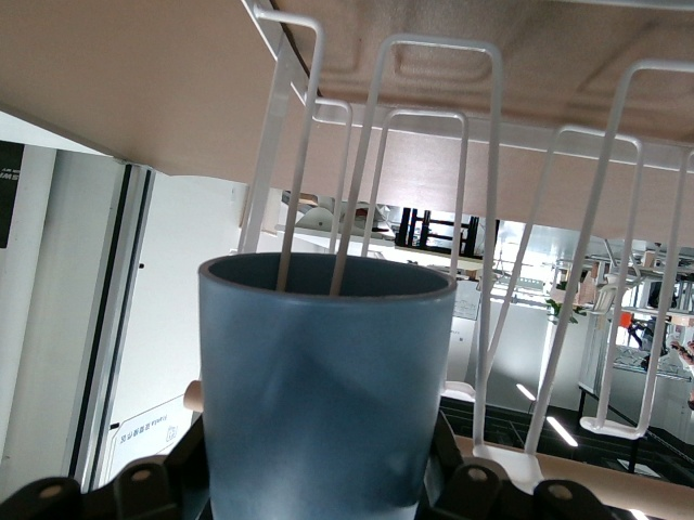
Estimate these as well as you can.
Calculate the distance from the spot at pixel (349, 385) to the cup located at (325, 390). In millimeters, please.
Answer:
5
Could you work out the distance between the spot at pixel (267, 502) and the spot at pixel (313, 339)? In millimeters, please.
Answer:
45
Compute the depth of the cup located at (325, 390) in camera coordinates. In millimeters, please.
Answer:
94
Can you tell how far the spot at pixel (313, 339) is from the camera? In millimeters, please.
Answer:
92
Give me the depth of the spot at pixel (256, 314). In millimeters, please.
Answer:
93
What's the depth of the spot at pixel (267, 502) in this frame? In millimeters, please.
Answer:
103
